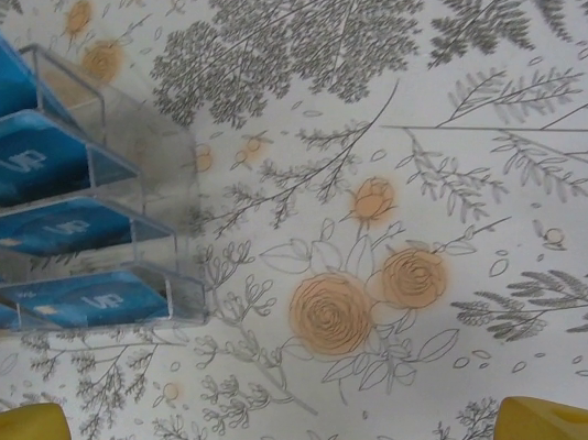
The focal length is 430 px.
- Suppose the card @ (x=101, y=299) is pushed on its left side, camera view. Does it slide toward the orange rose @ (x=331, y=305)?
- yes
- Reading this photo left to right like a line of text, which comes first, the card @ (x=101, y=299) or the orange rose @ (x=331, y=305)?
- the card
